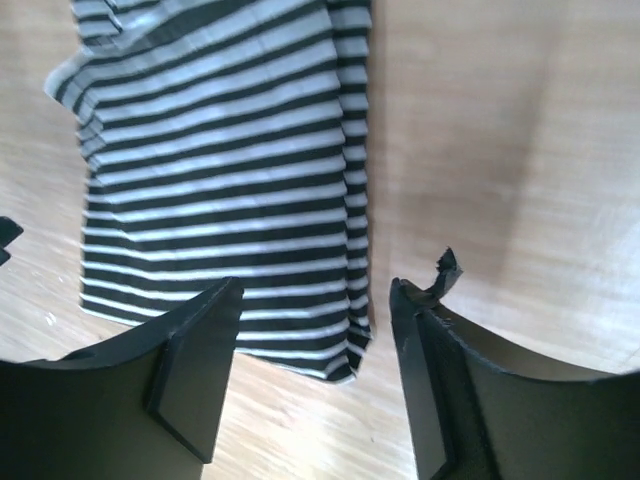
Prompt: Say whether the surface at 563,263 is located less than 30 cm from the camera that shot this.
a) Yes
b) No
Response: a) Yes

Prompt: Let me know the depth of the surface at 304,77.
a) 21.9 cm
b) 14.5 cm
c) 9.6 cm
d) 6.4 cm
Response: b) 14.5 cm

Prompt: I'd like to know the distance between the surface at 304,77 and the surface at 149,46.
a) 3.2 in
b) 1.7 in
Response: a) 3.2 in

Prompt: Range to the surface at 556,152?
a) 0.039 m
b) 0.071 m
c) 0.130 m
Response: c) 0.130 m

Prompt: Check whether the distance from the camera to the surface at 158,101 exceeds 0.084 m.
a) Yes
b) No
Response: a) Yes

